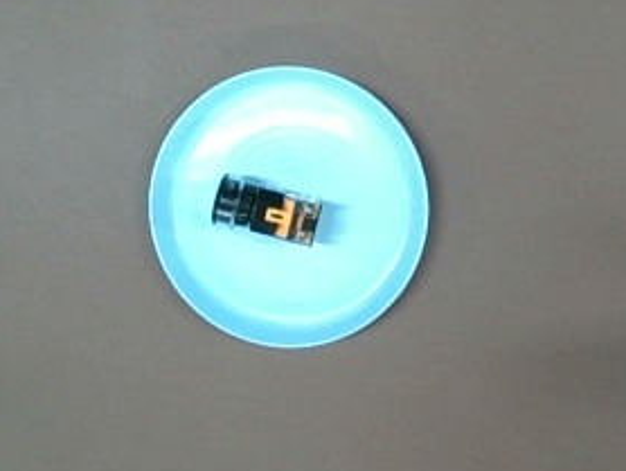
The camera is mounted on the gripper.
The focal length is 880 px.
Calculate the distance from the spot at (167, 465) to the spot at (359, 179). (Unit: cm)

24.4 centimetres.

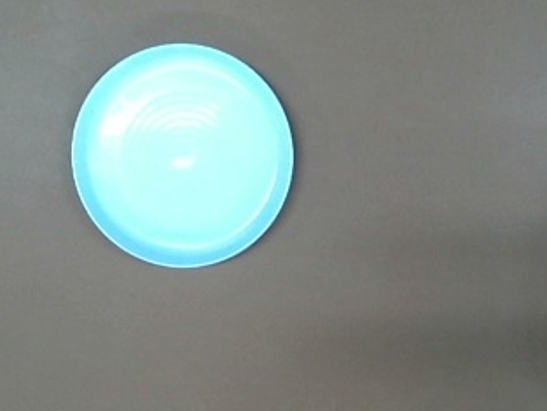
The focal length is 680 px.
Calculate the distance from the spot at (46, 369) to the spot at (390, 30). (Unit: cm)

42.2 centimetres.

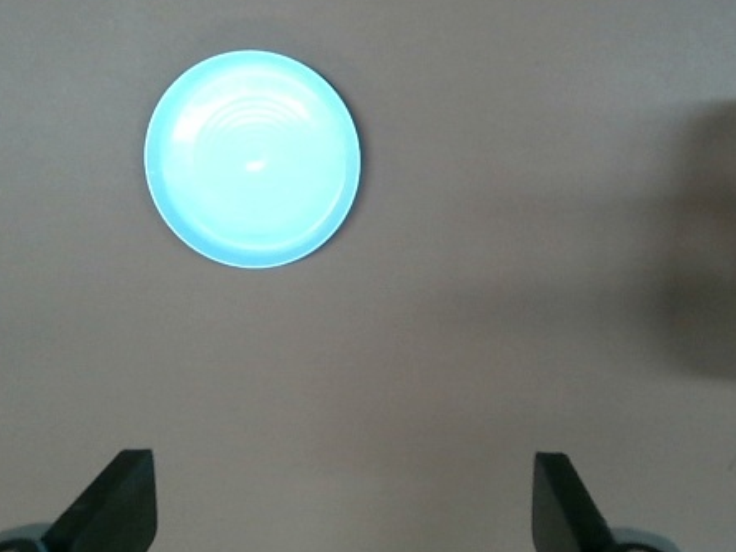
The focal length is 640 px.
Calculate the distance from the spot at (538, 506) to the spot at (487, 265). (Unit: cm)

44.0 centimetres.

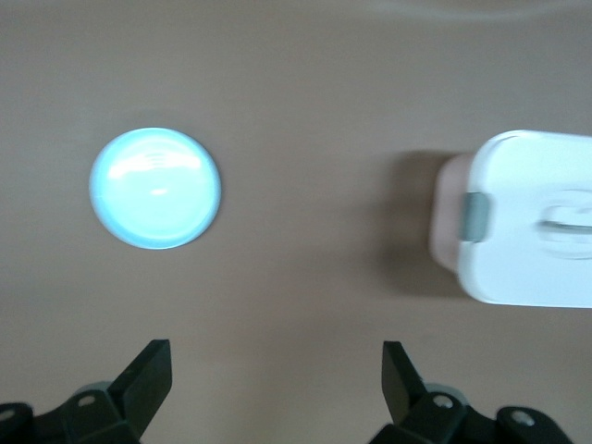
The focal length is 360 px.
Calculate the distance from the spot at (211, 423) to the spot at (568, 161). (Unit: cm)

68.9 centimetres.

